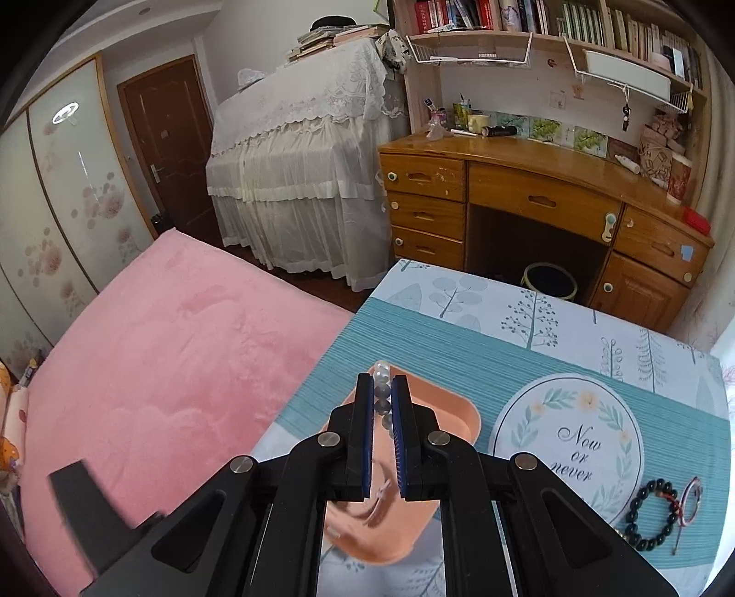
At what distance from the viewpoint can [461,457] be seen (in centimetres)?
6.8

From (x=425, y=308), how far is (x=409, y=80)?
3.484ft

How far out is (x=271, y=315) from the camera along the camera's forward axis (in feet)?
2.105

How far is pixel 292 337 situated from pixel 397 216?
731 millimetres

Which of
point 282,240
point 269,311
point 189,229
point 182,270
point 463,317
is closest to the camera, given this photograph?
point 463,317

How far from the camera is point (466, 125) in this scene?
100.8cm

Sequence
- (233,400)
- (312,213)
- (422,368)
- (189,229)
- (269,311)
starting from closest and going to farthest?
(422,368) → (233,400) → (269,311) → (312,213) → (189,229)

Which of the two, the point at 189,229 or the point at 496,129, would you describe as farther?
the point at 189,229

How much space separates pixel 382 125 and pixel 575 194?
2.568ft

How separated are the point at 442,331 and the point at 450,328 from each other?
0.044 ft

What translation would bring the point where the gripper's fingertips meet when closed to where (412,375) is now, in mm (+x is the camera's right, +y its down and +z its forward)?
(34, 27, 164)

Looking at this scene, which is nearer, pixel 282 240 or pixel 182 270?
pixel 182 270

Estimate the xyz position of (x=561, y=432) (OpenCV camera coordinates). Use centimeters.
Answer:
(20.9, 13.4, 25.4)

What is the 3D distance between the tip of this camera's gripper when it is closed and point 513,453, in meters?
0.220

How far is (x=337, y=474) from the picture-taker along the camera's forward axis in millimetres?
69

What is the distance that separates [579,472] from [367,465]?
0.296 metres

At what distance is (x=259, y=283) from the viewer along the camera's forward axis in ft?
2.449

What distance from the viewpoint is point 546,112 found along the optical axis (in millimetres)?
851

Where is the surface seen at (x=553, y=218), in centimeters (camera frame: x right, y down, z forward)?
(54.3, -30.4, 72.3)

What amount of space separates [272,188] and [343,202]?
47.9cm

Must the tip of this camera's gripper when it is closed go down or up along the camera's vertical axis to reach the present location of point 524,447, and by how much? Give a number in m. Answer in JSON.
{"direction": "down", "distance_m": 0.108}

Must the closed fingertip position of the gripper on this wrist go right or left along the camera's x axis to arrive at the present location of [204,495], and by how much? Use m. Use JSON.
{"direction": "left", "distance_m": 0.044}

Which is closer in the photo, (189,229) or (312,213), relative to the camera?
(312,213)

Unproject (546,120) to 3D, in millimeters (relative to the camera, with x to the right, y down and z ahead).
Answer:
(755, -884, 877)

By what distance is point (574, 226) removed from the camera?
692 mm

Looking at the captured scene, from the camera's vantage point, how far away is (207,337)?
0.626 m

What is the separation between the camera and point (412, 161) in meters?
0.881
